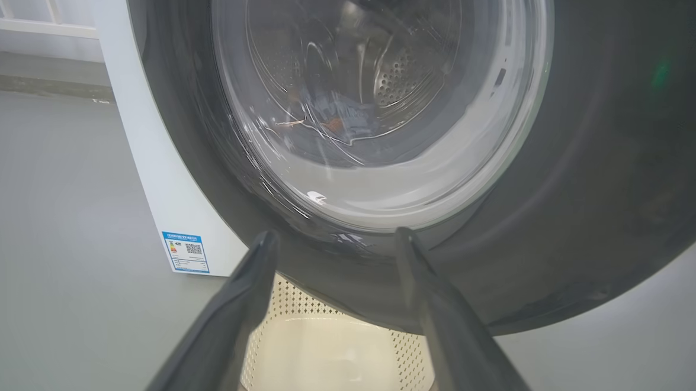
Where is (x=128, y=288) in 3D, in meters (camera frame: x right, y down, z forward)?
(-0.412, 0.176, 0.530)

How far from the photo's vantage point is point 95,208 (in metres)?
0.667

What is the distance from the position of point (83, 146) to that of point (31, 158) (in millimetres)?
124

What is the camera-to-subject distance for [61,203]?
0.655 m

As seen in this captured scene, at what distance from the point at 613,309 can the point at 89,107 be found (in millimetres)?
1684

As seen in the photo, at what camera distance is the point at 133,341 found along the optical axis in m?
0.463

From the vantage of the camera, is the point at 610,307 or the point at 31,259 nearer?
the point at 31,259

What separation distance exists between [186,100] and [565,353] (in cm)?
77.6

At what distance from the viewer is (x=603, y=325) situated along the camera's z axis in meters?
0.626

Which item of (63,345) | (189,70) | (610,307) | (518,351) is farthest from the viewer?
(610,307)

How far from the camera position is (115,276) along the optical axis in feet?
1.778

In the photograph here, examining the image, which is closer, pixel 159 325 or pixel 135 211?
pixel 159 325

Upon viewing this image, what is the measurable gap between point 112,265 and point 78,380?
0.217 metres

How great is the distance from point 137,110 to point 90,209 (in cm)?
48.6

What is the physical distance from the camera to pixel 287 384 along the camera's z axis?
1.490 ft

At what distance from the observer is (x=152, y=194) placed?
16.87 inches

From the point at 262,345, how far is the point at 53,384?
0.984 ft

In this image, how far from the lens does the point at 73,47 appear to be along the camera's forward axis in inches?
39.86

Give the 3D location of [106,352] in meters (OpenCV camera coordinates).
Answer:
(-0.381, 0.249, 0.442)

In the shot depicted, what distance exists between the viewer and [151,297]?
1.718ft

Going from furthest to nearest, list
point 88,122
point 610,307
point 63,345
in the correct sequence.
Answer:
1. point 88,122
2. point 610,307
3. point 63,345

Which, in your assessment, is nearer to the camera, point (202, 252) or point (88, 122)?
point (202, 252)

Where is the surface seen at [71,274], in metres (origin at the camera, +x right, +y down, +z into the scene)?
(-0.528, 0.152, 0.528)
